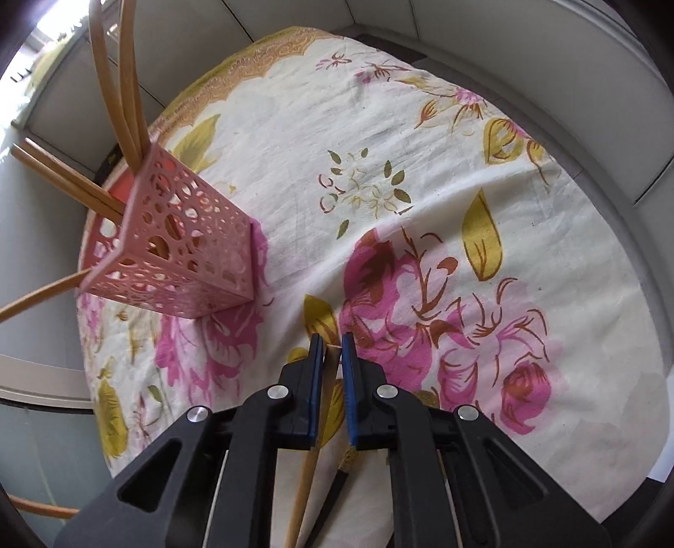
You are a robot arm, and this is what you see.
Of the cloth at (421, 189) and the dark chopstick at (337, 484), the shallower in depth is the dark chopstick.
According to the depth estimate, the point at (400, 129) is 6.5 inches from the camera.
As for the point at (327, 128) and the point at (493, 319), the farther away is the point at (327, 128).
